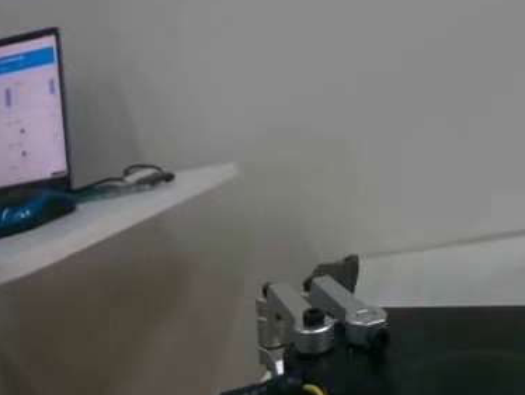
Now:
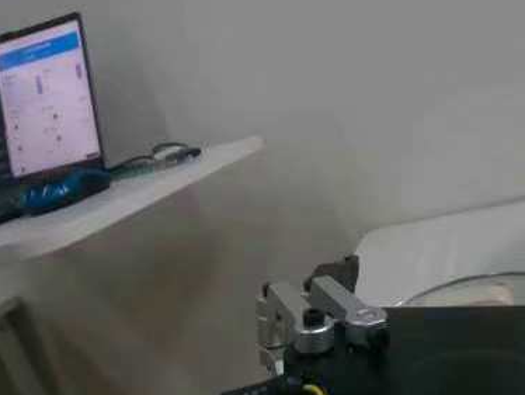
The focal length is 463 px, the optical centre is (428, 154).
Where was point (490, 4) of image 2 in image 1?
[473, 47]
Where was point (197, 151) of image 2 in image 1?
[170, 176]
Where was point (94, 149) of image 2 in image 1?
[61, 168]
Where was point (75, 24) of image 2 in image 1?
[52, 39]
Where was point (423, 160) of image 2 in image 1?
[400, 195]
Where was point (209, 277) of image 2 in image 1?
[173, 304]
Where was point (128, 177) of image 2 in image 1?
[96, 201]
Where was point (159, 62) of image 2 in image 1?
[138, 82]
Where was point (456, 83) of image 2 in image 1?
[437, 121]
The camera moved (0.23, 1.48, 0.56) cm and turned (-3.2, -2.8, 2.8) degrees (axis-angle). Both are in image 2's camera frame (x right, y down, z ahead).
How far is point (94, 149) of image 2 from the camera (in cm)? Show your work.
Match in image 1: (61, 168)
Lens distortion: too large to triangulate
Estimated depth ≈ 71.2 cm
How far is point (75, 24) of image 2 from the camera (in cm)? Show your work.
Match in image 1: (52, 39)
Lens distortion: too large to triangulate
Estimated depth ≈ 72.3 cm
